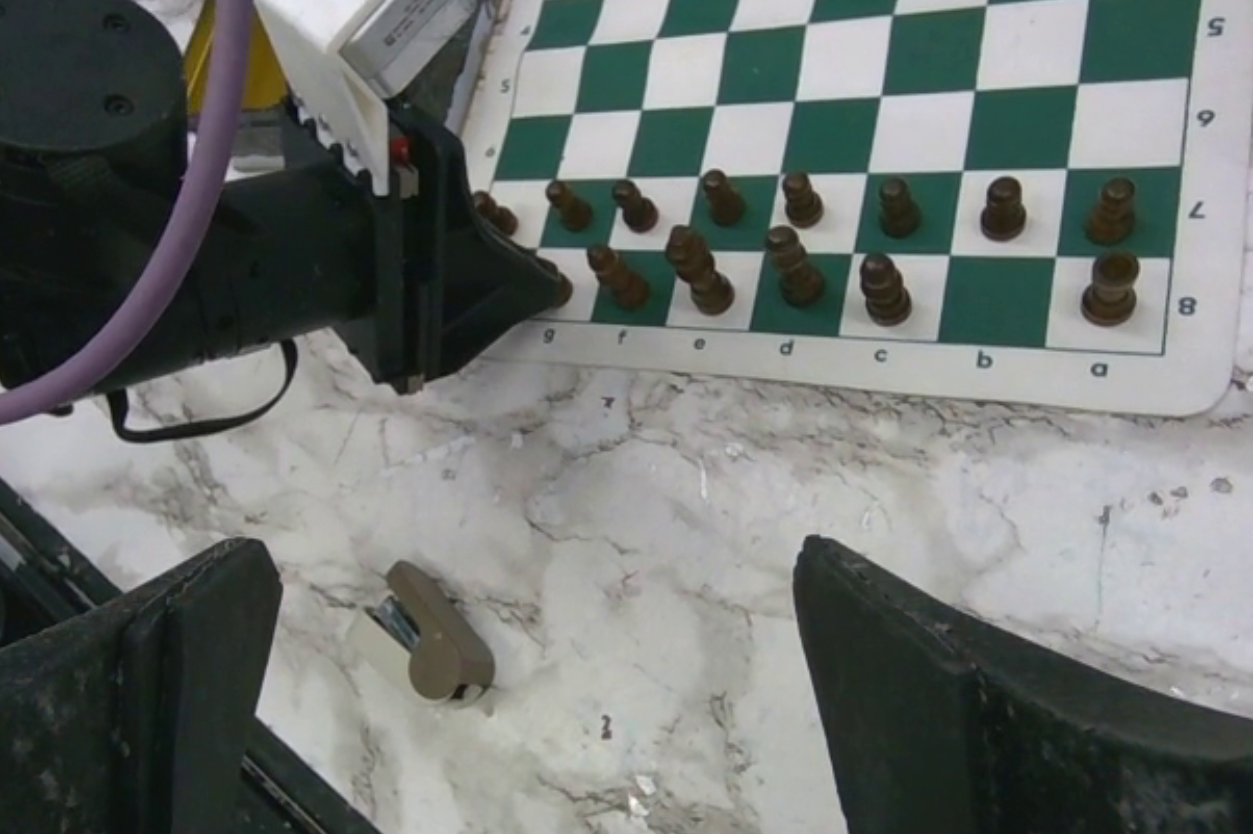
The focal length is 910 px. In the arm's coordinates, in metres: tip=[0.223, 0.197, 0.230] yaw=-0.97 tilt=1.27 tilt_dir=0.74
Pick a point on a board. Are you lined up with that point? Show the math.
Board: at (945, 63)
Where the gripper would land if lowered straight down: (794, 685)
Gap right in the picture: about 0.089 m
Gap up in the picture: about 0.245 m
Picture right, in the arm's axes = (cos(yaw), sin(yaw)) = (cos(-0.97), sin(-0.97)) = (0.565, -0.825)
Picture up, in the arm's axes = (-sin(yaw), cos(yaw)) = (0.825, 0.565)
Move = gap right * picture right + gap up * picture up = 0.089 * (0.565, -0.825) + 0.245 * (0.825, 0.565) = (0.252, 0.065) m
Goal = tip + move = (0.223, 0.197) + (0.252, 0.065) = (0.475, 0.262) m
Distance to move = sqrt(0.252^2 + 0.065^2) = 0.260 m
Lined up (within 0.02 m)? 0.260 >= 0.02, so no
